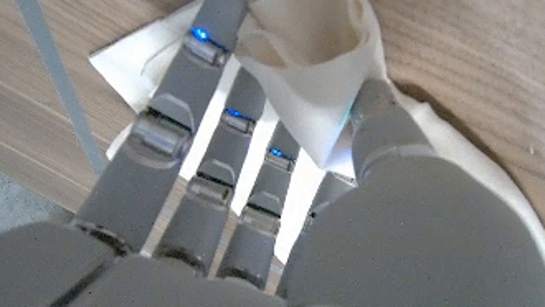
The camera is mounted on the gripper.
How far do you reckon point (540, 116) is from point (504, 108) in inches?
0.5 in
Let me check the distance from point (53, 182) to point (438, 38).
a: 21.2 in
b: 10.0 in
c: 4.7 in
a: 21.2 in
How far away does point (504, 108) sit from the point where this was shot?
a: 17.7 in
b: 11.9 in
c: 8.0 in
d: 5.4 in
d: 5.4 in
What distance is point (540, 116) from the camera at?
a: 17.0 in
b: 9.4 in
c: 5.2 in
c: 5.2 in
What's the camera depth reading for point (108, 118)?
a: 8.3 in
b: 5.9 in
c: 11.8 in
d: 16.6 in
c: 11.8 in
